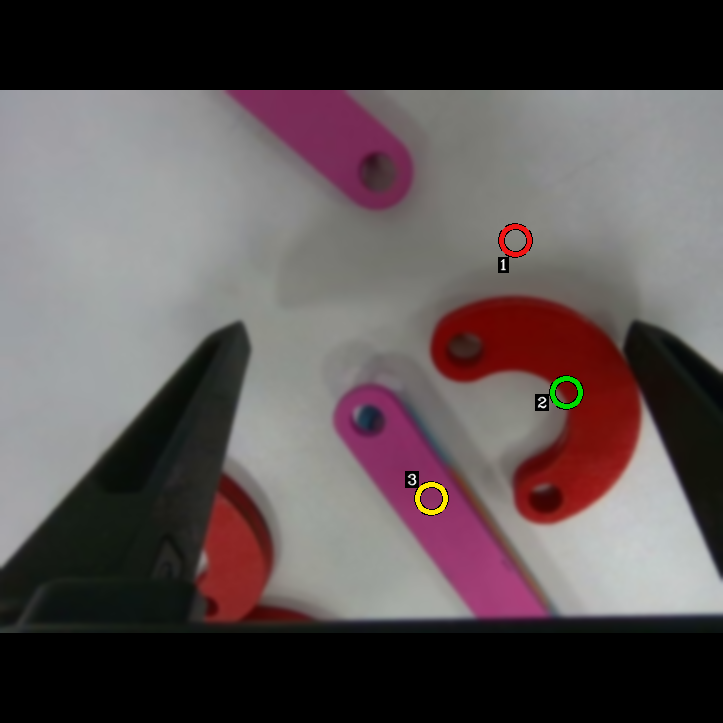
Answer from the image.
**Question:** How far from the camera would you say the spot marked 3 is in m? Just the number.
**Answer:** 0.138

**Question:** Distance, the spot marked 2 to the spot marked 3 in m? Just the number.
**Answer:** 0.048

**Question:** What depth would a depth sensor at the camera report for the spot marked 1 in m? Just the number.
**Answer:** 0.120

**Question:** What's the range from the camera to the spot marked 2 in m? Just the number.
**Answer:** 0.124

